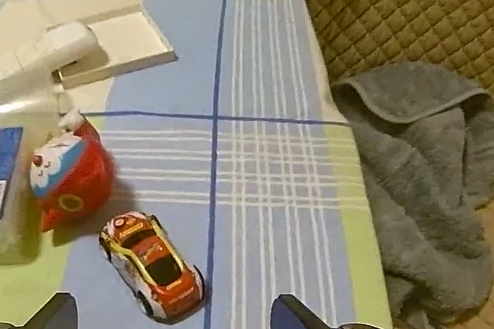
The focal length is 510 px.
[request] Does dragging the toy car leftward take it away from the middle of the image?
[a] no [b] yes
[reply] b
[request] Trimming one side off the image so that the grey towel @ 427,126 stays in, which side goes, the right or left?
[a] left [b] right
[reply] a
